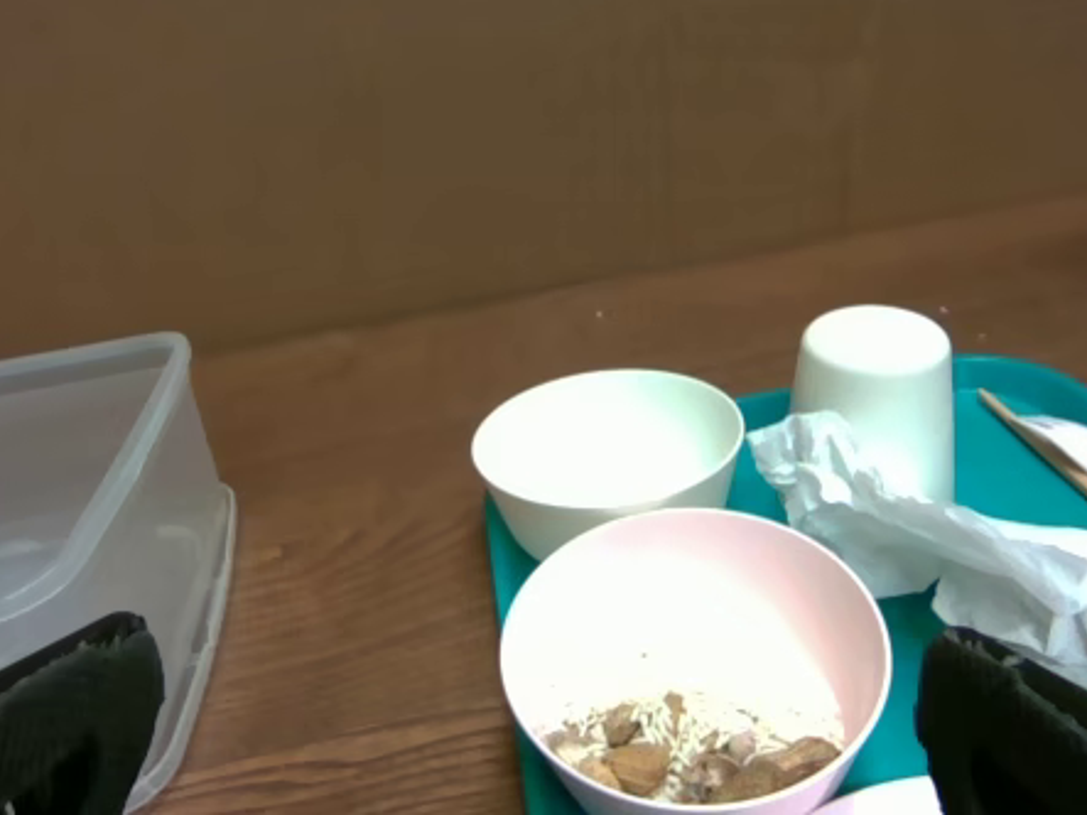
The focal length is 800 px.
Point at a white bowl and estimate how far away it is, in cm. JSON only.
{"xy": [690, 597], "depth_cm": 28.4}
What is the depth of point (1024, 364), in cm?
40.8
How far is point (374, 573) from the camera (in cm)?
36.6
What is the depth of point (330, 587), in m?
0.361
